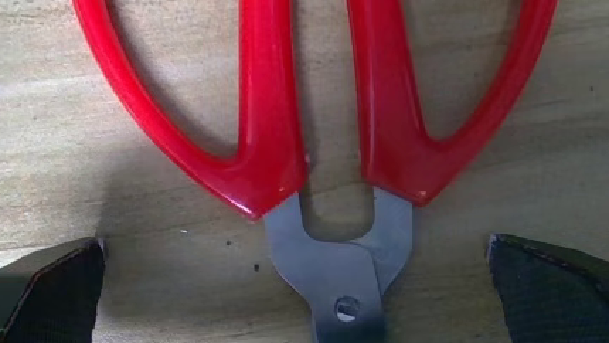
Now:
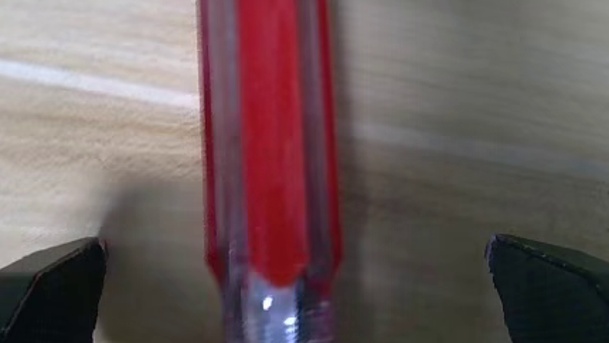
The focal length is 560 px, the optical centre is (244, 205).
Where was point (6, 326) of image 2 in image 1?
on the gripper
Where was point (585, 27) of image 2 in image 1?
out of view
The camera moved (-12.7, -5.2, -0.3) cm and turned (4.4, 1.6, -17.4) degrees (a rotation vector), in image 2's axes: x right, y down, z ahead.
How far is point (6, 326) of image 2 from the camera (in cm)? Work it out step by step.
Same point in image 1: it moves with the camera, so can't triangulate
Depth ~ 6.6 cm
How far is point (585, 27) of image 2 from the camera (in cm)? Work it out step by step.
Same point in image 1: out of view, so can't triangulate
Depth ~ 11.7 cm
